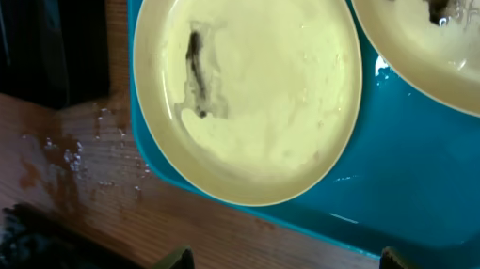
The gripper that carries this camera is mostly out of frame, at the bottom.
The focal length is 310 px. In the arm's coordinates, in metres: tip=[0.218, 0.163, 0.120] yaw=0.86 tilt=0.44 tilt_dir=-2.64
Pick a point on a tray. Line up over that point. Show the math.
Tray: pixel (439, 199)
Going straight down, the gripper lands at: (362, 156)
Offset right in the picture ≈ 0.049 m
Offset up in the picture ≈ -0.022 m
Picture right, in the arm's axes = (cos(yaw), sin(yaw)) = (cos(0.86), sin(0.86)) = (0.652, 0.758)
Picture up, in the arm's axes = (-sin(yaw), cos(yaw)) = (-0.758, 0.652)
Move = offset right * picture right + offset up * picture up = 0.049 * (0.652, 0.758) + (-0.022) * (-0.758, 0.652) = (0.049, 0.023) m
Goal = tip + move = (0.218, 0.163) + (0.049, 0.023) = (0.267, 0.186) m
Length of the move = sqrt(0.049^2 + 0.023^2) = 0.054 m
Lined up to begin with (within 0.02 m)? 0.054 >= 0.02, so no
